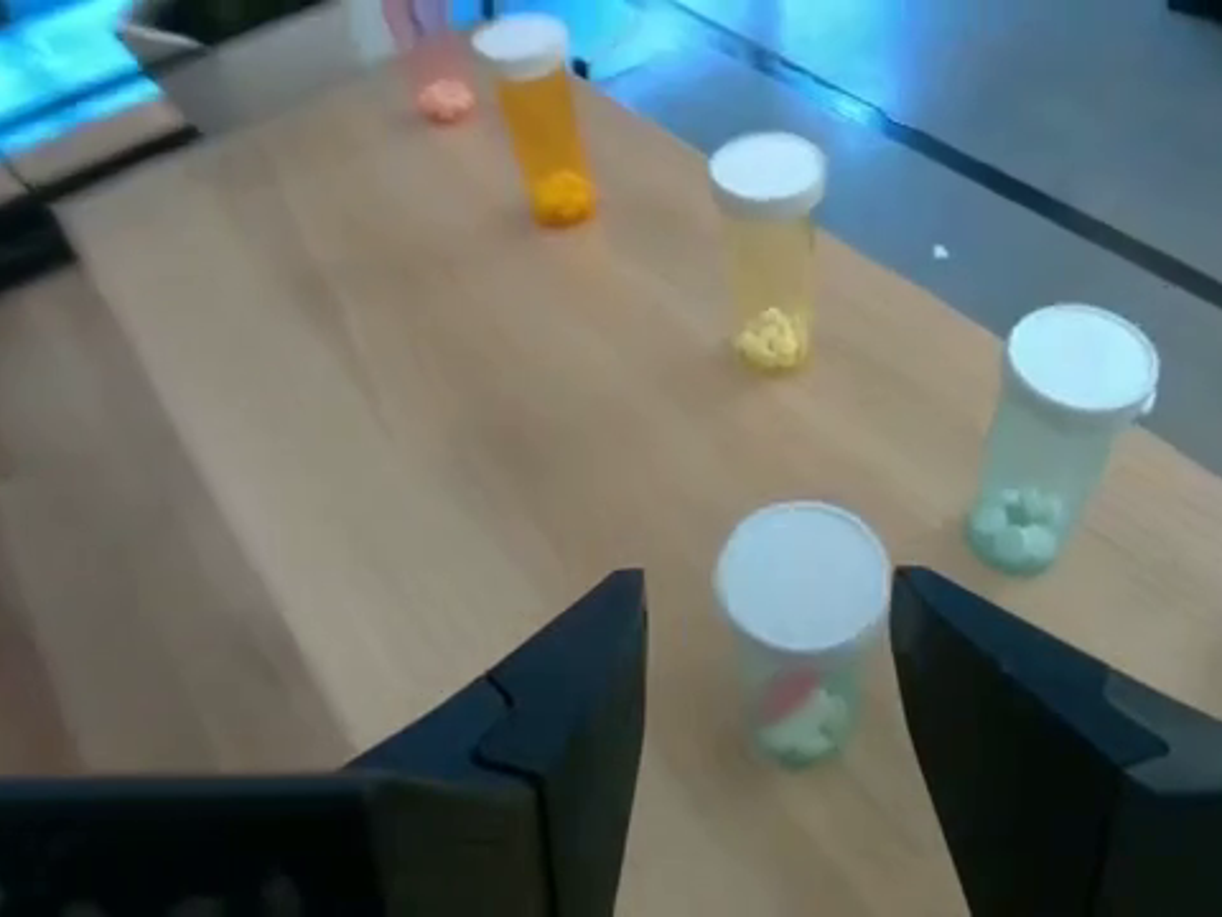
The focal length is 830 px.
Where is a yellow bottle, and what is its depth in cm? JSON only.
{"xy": [762, 243], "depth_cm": 19.9}
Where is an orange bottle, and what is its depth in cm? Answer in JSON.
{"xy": [538, 115], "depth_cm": 25.5}
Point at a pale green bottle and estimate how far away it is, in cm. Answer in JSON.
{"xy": [1050, 436], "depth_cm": 15.4}
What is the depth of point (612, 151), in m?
0.309
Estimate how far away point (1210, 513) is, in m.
0.198
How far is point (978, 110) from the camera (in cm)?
210.0
